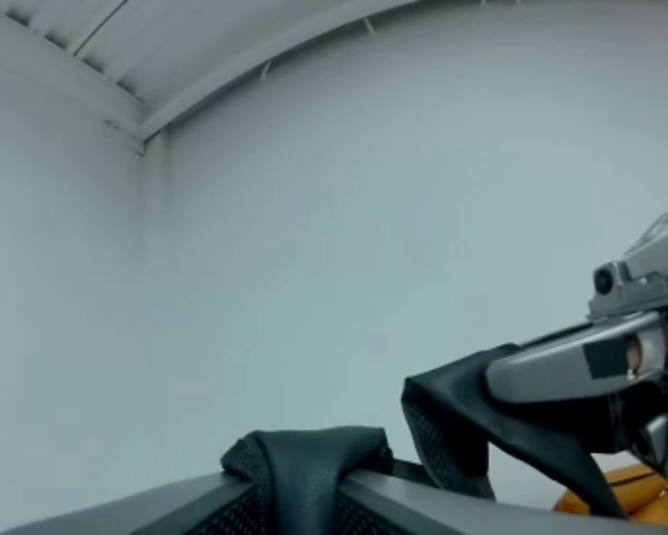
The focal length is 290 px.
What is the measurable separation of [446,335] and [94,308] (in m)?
1.45

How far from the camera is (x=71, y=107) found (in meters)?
1.19

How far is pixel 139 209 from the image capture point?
1499 millimetres

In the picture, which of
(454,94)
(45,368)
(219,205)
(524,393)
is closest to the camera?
(524,393)

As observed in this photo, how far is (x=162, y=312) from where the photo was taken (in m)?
1.33

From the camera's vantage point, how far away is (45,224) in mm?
943

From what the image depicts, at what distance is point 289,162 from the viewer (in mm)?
1337

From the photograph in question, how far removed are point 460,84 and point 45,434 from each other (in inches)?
85.80

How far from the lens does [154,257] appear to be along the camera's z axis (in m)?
1.41

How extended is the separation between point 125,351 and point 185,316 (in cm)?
34.0

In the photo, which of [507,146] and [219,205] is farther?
[219,205]

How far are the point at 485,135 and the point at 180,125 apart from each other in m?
1.73

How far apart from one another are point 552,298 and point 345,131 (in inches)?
40.88

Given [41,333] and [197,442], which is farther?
[197,442]

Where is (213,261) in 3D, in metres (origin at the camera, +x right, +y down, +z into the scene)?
(-0.559, -0.040, 1.312)

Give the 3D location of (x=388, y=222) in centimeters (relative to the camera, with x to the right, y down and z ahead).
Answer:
(20.2, -16.9, 111.1)

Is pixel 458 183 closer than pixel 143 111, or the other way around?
pixel 458 183

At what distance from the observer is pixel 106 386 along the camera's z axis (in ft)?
3.20

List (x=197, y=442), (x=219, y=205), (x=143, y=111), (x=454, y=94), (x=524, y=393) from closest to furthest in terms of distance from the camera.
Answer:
(x=524, y=393), (x=197, y=442), (x=454, y=94), (x=219, y=205), (x=143, y=111)

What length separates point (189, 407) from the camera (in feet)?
3.71

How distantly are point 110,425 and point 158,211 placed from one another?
3.787ft

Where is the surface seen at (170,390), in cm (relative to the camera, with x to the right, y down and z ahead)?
(-78.5, 57.0, 119.0)

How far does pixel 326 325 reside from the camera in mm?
1063
